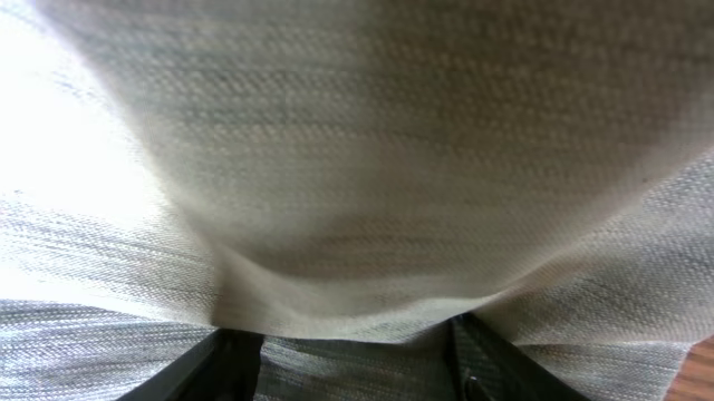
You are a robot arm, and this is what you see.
The scene depth at point (239, 342) is 80 millimeters.
The 3D distance between point (136, 322) and point (548, 359) comes to 111 millimeters.
In this image, the depth of point (456, 364) is roughly 89 millimeters.
The actual distance between point (158, 332) and point (239, 342) is close to 32 millimeters.
Point (471, 354) has a depth from the camera of 79 millimeters.
From the viewpoint of this photo, point (136, 322) is 96 millimeters away.
Point (548, 359) has a depth from the camera of 97 millimeters.
In this image, the depth of point (158, 332) is roughly 97 millimeters.
